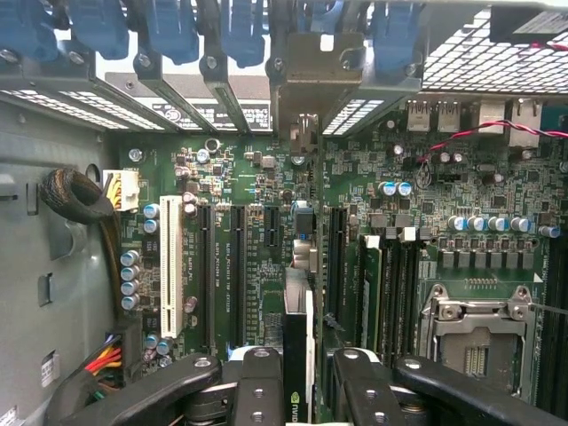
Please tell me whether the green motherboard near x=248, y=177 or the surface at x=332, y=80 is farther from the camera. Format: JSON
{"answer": "green motherboard near x=248, y=177"}
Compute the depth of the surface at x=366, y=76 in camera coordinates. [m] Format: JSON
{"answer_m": 0.107}
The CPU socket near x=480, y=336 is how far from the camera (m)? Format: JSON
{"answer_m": 0.226}
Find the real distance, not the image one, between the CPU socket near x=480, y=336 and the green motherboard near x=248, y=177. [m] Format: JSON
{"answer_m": 0.182}
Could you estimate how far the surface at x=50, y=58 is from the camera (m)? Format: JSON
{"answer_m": 0.103}
